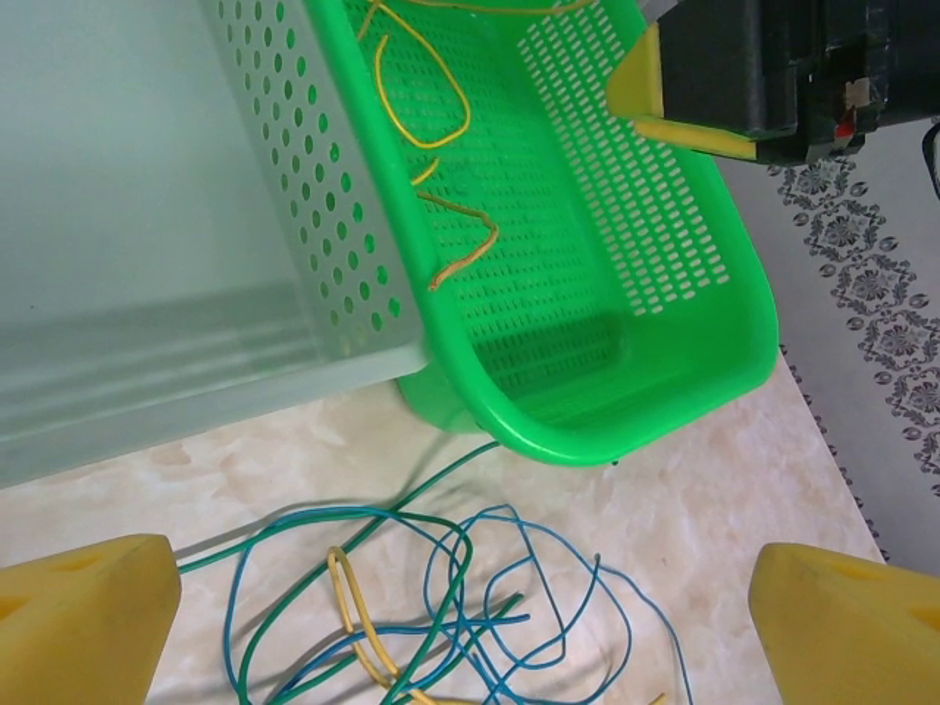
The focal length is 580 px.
1. What's the lateral misalignment of the green basket located at (614, 316) relative to the jaws?
Right: 4.3 inches.
2. How far is the green basket located at (614, 316) from me, looking through this camera?
16.5 inches.
